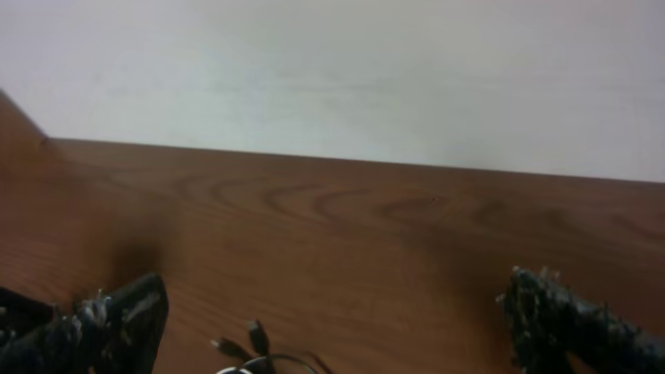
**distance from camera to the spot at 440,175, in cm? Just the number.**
53.1

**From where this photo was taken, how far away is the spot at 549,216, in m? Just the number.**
0.446

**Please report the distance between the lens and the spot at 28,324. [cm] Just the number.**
33.7

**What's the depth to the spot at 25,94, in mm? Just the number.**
774

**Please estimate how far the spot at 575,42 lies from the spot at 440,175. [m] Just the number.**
0.240

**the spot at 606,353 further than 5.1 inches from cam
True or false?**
false

